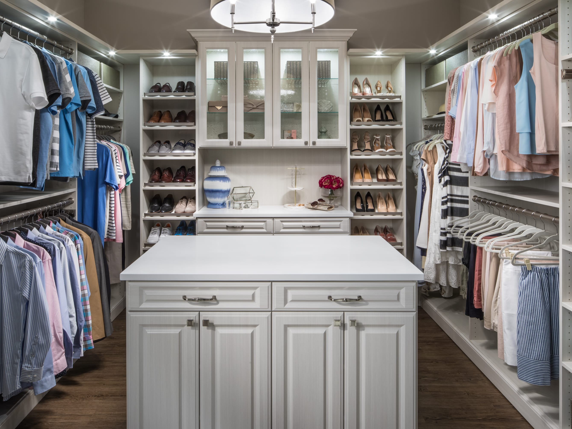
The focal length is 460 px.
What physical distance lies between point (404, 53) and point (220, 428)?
322 centimetres

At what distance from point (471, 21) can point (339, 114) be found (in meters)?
1.16

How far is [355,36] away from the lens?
4148 mm

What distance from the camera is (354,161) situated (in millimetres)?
4167

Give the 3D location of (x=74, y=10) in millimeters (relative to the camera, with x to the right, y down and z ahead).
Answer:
(-1783, -1717, 3846)

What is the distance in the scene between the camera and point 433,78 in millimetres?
3955

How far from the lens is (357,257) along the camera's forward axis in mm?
2029

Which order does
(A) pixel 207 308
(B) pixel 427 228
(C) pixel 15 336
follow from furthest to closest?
(B) pixel 427 228
(C) pixel 15 336
(A) pixel 207 308

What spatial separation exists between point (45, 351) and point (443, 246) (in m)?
2.43

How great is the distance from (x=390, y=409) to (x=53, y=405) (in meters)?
1.78

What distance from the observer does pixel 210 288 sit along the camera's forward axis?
5.74 ft

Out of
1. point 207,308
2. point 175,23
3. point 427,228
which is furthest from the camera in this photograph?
point 175,23

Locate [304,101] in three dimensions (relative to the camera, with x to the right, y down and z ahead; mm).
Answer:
(153, -938, 3848)

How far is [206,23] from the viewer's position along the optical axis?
4083 millimetres

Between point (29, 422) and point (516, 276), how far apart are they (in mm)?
2488

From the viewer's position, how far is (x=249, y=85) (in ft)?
12.6

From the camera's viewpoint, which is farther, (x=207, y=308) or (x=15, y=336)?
(x=15, y=336)

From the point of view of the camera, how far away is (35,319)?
2087mm

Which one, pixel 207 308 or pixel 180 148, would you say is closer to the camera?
pixel 207 308

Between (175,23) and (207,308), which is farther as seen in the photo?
(175,23)

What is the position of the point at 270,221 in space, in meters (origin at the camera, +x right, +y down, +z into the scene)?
(-0.13, 0.05, 3.72)

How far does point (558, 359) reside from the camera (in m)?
2.11

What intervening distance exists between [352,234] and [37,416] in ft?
8.80
